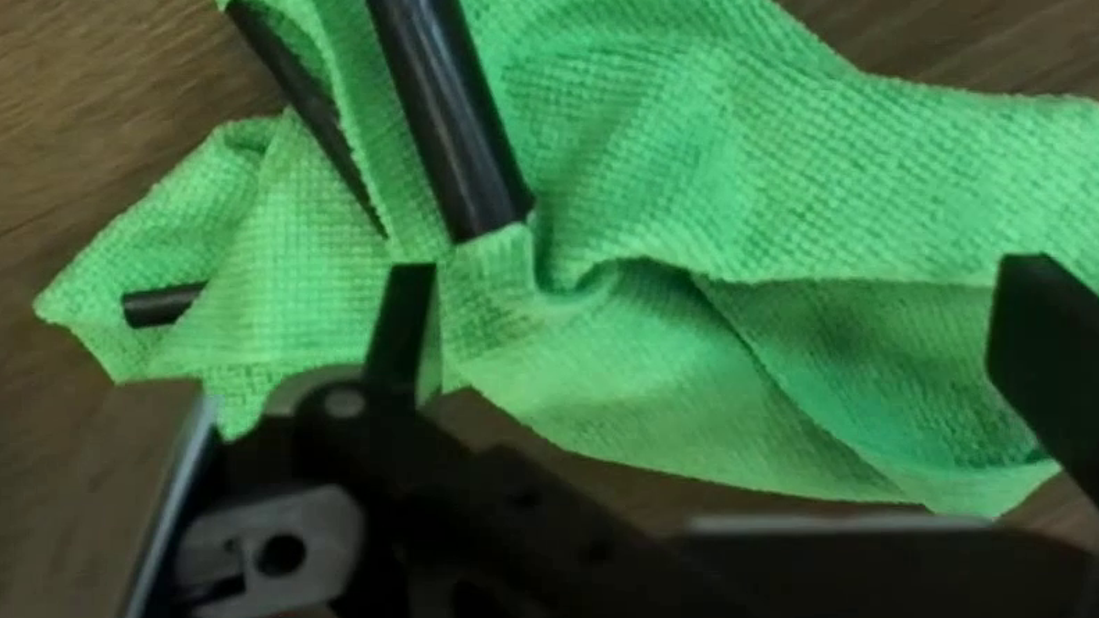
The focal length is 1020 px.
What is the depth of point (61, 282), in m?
0.204
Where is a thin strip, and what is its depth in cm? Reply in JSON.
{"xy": [303, 104], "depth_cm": 18.2}
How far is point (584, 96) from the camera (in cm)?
18.1
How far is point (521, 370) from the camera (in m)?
0.182
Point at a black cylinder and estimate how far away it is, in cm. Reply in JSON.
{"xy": [443, 88], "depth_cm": 16.3}
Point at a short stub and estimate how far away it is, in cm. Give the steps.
Position in the image: (160, 304)
Edges: (122, 313), (193, 301)
Span in pixels = sqrt((193 - 122)**2 + (313 - 301)**2) = 72 px
Real span ~ 1.4 cm
Depth = focal length * real span / span in pixels = 1020 * 1.4 / 72 = 19.8 cm
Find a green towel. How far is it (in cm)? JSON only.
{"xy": [798, 154], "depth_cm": 17.5}
